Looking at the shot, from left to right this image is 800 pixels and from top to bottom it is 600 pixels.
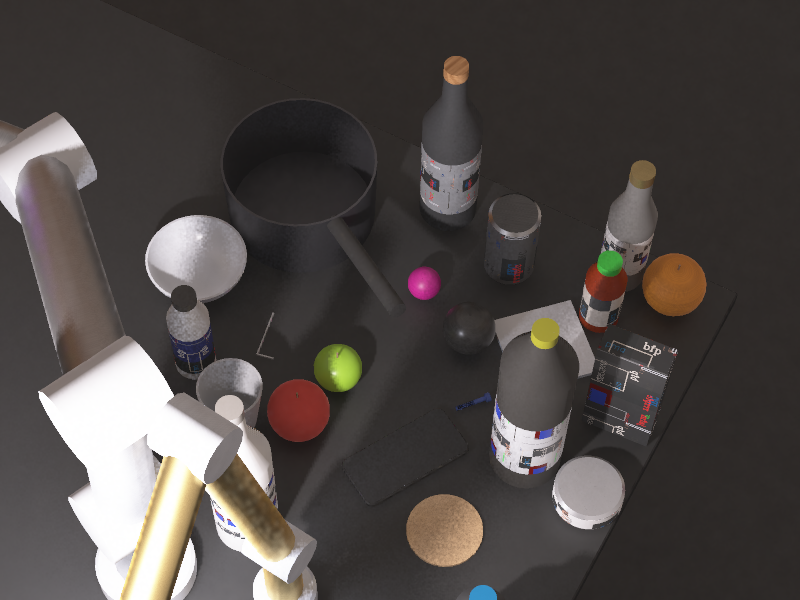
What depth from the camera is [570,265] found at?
2.264 metres

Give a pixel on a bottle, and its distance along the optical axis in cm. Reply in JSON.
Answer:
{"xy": [603, 292], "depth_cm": 213.2}

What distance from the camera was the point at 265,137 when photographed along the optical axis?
2.299m

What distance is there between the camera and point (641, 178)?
205.5 centimetres

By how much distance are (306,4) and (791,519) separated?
148.9cm

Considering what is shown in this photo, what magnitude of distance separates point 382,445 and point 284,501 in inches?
5.44

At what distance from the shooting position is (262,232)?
7.178ft

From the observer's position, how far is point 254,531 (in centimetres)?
173.3

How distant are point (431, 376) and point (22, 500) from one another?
0.524 metres

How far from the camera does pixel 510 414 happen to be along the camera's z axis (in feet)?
6.421

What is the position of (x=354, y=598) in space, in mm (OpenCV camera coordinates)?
(-53, 350, 2026)

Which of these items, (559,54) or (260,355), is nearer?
(260,355)

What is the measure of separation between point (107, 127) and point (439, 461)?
26.66 inches

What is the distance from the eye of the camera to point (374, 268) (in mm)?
2103

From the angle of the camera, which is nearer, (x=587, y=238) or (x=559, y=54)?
(x=587, y=238)

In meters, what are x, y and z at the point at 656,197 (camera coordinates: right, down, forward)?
(0.511, -0.204, 3.447)

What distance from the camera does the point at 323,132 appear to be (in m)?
2.306

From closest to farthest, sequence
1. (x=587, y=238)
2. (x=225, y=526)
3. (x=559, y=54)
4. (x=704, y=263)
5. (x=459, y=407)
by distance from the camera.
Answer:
1. (x=225, y=526)
2. (x=459, y=407)
3. (x=587, y=238)
4. (x=704, y=263)
5. (x=559, y=54)
